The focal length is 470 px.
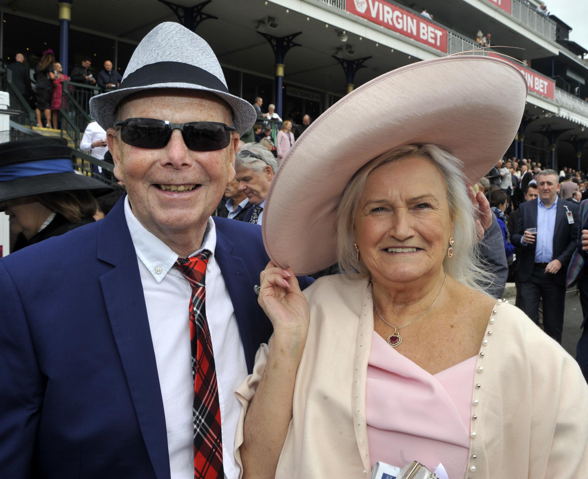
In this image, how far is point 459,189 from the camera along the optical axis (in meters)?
1.93

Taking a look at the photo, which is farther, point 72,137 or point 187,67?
point 72,137

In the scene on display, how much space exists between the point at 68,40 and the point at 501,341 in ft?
44.6

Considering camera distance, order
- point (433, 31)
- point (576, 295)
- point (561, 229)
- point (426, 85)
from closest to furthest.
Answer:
1. point (426, 85)
2. point (561, 229)
3. point (576, 295)
4. point (433, 31)

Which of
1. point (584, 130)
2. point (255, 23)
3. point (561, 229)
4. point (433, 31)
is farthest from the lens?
point (584, 130)

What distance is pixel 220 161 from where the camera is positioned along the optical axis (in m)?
1.77

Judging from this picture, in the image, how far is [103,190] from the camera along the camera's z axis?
10.4 ft

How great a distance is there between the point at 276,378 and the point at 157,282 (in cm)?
56

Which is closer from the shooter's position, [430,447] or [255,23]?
[430,447]

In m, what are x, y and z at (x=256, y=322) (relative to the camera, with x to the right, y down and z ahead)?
(-0.16, 0.35, 1.96)

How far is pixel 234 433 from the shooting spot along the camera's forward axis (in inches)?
69.2

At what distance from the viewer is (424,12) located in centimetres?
1770

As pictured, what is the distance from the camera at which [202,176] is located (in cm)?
173

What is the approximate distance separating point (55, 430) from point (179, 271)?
0.64m

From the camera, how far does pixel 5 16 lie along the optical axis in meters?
12.5

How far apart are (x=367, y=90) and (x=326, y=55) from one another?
53.6 feet

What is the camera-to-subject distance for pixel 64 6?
34.7 feet

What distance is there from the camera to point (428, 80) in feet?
4.90

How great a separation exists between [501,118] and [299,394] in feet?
4.19

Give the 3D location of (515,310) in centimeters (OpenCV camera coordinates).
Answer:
(78, 25, 163)

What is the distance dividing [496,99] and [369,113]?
47cm

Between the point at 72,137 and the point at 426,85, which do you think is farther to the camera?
the point at 72,137

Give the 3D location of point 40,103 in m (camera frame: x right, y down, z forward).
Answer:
(-4.99, -2.68, 9.16)
